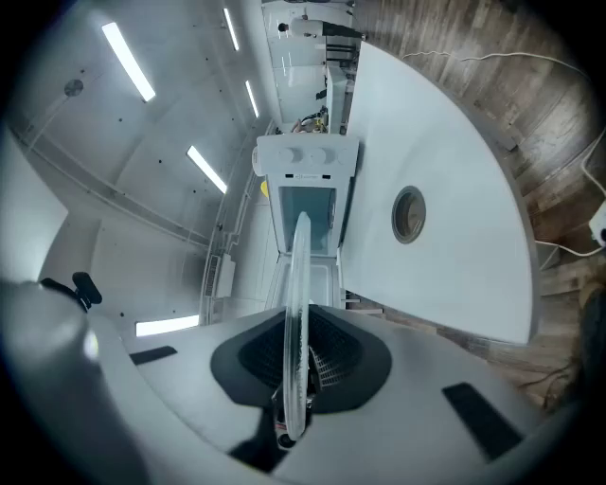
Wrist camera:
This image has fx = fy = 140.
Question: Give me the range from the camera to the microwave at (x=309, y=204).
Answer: 70cm

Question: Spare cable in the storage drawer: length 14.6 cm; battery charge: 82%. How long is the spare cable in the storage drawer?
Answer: 14.6 cm

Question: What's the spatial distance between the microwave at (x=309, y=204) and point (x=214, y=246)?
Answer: 343cm

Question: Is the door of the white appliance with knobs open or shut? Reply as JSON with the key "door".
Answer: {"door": "open"}

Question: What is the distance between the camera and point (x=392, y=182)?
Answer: 19cm

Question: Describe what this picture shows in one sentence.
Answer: A fisheye wrist view shows a gripper holding a clear, plate-like disc in front of a white oven-like appliance, with a white table that has a round hole, a wood-look floor and a person in the background.

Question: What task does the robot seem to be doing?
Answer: Putting a clear plate into, or taking it out of, an oven-like appliance

